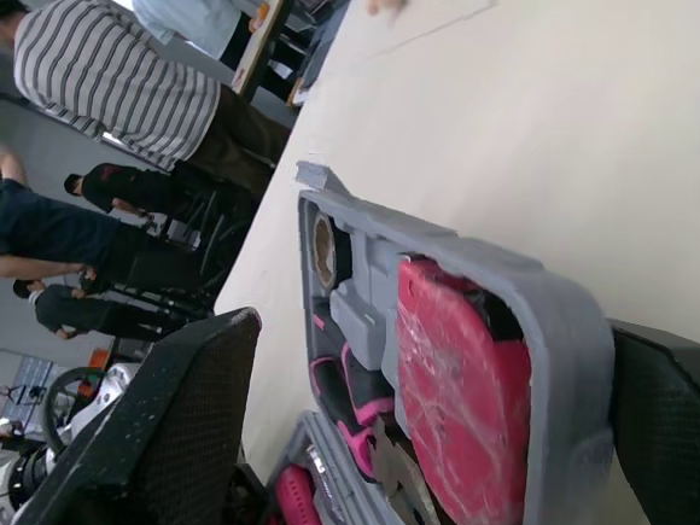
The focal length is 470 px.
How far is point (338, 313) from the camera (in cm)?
17.1
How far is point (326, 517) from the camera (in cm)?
24.5
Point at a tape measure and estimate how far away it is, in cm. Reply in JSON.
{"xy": [322, 251], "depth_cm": 17.8}
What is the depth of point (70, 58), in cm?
138.8
